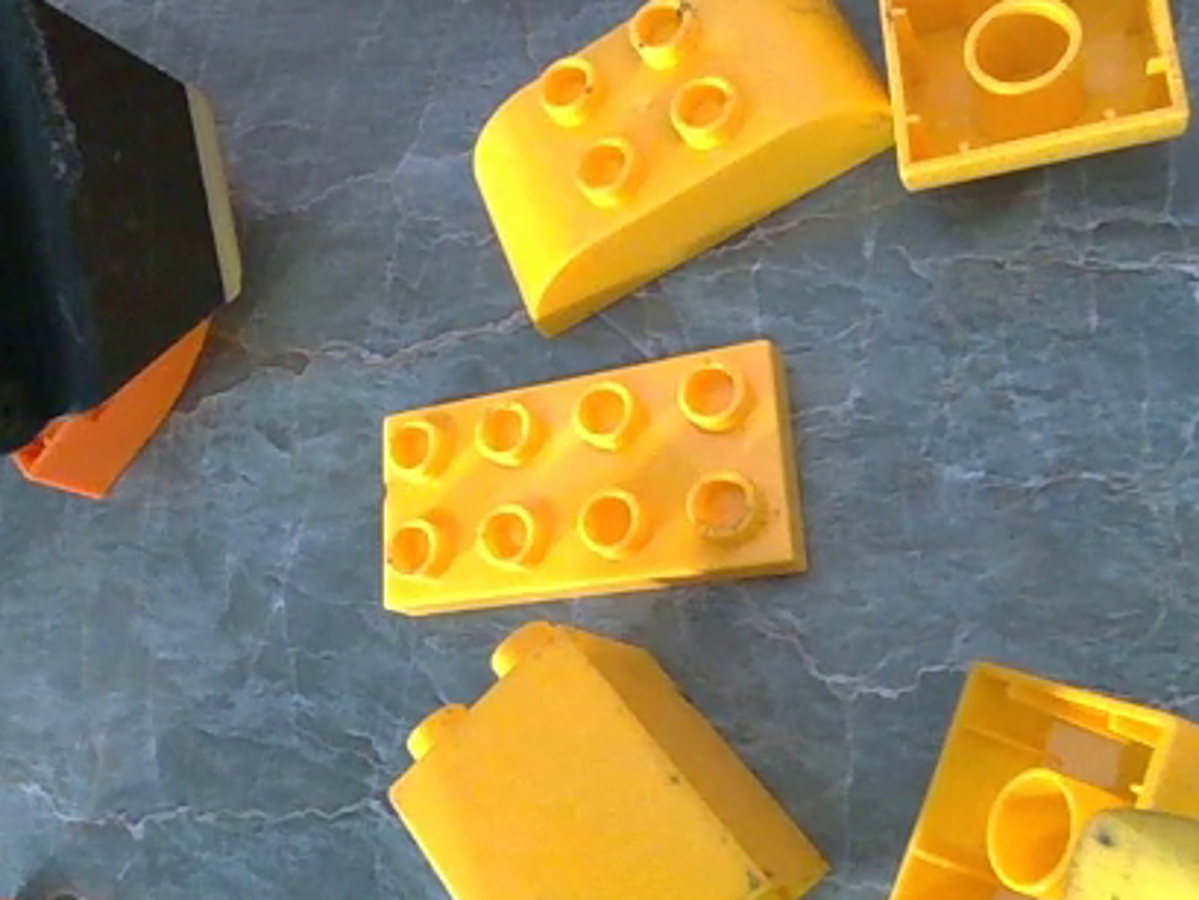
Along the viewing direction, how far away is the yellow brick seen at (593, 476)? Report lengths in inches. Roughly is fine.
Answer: 7
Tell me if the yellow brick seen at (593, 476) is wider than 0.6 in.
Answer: yes
